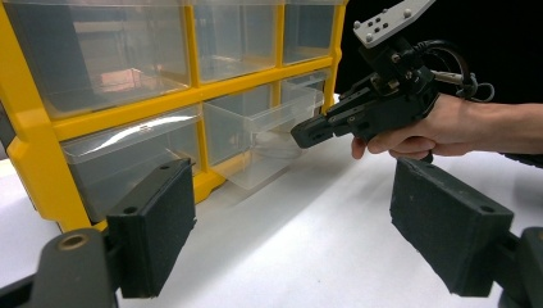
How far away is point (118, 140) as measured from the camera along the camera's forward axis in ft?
0.70

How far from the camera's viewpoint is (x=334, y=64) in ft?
1.37

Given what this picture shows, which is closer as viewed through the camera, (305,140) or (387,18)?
(387,18)

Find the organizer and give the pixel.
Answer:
(39, 159)

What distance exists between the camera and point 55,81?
0.599 ft

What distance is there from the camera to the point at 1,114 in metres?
0.20

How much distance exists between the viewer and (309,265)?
23.9 centimetres

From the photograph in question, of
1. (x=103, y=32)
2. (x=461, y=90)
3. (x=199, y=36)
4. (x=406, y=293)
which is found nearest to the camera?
(x=103, y=32)

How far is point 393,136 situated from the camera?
0.873 feet

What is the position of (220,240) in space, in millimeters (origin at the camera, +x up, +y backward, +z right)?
(-80, -258, -47)

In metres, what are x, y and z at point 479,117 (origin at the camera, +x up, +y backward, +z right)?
(0.034, -0.258, 0.194)

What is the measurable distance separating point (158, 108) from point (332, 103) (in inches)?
11.67

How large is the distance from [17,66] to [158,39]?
9.6 cm

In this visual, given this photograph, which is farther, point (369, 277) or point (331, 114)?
point (331, 114)

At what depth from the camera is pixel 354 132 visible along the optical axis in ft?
0.88

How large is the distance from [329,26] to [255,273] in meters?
0.34

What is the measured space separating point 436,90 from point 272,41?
18.1 centimetres

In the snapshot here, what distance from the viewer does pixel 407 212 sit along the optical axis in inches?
3.64
